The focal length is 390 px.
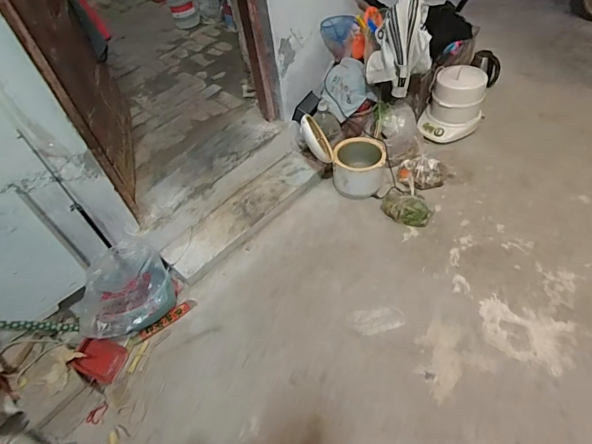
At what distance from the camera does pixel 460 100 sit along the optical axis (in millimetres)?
2115

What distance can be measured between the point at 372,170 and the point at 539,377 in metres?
1.126

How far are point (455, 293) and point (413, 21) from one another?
121.2 cm

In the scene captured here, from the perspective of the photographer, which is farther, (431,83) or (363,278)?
(431,83)

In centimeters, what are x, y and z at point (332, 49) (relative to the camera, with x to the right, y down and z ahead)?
(19.6, -94.8, 211.9)

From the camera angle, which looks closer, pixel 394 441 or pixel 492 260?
pixel 394 441

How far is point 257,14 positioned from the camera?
1764 millimetres

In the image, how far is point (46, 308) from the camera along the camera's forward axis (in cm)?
161.8

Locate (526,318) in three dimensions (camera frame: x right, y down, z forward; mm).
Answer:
(910, 380, 1552)

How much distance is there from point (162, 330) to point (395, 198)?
1277mm

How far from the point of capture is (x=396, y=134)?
2.084 meters

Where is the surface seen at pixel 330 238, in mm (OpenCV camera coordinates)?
(170, 83, 1900)

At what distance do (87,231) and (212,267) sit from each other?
0.578 meters

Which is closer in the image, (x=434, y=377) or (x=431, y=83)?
(x=434, y=377)

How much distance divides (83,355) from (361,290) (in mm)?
1186

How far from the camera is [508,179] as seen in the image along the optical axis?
2084 mm

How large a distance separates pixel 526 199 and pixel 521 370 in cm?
90.5

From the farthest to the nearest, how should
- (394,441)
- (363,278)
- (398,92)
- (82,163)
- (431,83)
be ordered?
(431,83), (398,92), (363,278), (82,163), (394,441)

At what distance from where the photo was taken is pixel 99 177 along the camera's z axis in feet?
5.092

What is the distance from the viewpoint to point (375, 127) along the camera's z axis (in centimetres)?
214.1

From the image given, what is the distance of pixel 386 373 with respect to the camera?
1.479m

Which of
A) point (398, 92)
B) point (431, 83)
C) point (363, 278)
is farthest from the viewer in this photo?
point (431, 83)

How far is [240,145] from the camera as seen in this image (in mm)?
2146
